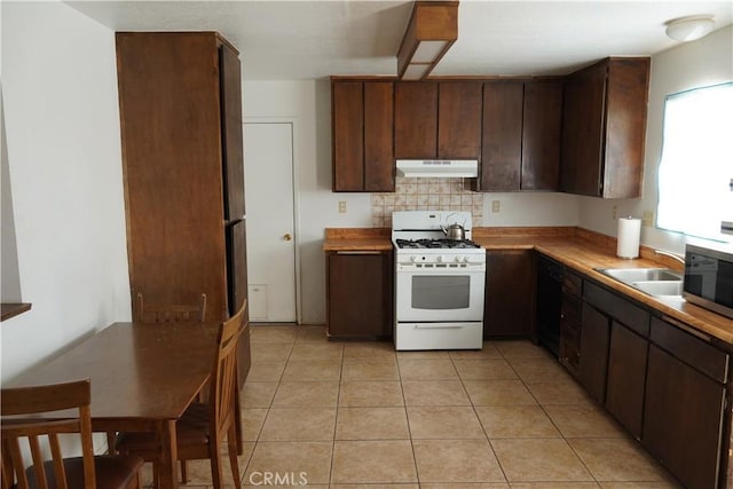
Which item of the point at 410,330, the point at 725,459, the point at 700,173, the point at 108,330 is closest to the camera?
the point at 725,459

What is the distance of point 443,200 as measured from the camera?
4953mm

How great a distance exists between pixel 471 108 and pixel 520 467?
9.75 feet

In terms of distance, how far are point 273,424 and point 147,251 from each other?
128cm

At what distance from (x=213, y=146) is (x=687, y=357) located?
2659 mm

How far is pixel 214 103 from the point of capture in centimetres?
301

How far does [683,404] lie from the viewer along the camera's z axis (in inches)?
95.3

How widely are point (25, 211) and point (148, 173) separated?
3.09 ft

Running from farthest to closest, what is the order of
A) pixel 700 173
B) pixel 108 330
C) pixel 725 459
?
pixel 700 173 → pixel 108 330 → pixel 725 459

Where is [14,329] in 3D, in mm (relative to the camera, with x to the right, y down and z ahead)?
(-1391, 335, 2078)

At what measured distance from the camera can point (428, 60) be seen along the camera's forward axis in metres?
3.12

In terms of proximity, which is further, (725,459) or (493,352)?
(493,352)

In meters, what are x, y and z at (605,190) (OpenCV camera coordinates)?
(1.74, -0.39, 3.84)

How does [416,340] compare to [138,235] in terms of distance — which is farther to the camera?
[416,340]

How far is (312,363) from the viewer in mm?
4164

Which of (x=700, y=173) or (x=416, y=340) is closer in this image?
(x=700, y=173)

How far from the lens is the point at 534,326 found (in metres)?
4.55

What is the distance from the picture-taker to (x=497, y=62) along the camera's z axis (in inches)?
155

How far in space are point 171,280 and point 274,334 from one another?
1.86 m

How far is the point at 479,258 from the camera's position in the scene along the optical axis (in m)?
4.29

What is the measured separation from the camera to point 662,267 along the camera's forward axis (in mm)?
3479

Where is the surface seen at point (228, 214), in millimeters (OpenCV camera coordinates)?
(-846, -183, 3227)

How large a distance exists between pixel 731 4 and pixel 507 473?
2.54m
